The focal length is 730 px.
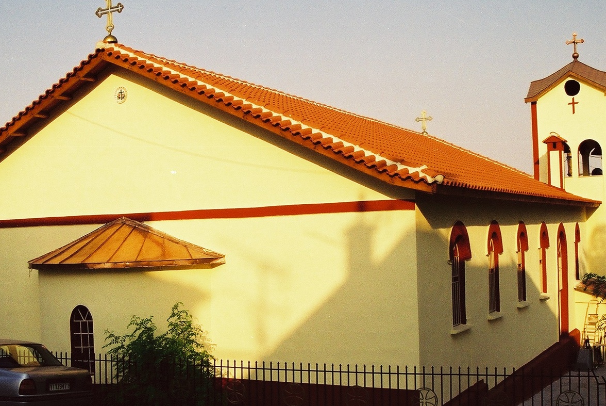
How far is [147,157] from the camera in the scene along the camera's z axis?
14.9 m

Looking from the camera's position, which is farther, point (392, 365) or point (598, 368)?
point (598, 368)

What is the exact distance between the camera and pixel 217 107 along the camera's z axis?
45.3 ft

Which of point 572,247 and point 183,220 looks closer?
point 183,220

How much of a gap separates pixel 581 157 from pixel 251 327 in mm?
19435

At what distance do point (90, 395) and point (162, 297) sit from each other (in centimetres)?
221

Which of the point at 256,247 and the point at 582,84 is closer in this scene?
the point at 256,247

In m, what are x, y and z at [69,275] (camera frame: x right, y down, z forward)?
(-4.63, 1.43, 14.20)

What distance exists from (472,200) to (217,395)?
6295mm

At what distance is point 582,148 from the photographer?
1127 inches

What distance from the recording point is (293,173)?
1327 cm

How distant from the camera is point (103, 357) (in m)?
14.1

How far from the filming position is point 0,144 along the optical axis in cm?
1610

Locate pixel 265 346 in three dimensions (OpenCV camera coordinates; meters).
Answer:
(-0.70, 2.63, 13.30)

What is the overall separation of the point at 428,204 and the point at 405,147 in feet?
18.8

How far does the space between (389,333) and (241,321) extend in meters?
2.94

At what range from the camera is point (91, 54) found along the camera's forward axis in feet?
49.5

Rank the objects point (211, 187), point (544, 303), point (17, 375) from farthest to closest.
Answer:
point (544, 303)
point (211, 187)
point (17, 375)

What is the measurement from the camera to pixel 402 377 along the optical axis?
11873 mm

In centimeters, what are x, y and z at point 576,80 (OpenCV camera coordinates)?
(1026, -460, 2803)

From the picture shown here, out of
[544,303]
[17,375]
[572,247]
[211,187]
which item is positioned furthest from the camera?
[572,247]

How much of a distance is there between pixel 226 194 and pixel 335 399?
4.35m

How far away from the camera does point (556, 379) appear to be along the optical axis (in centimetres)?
2138
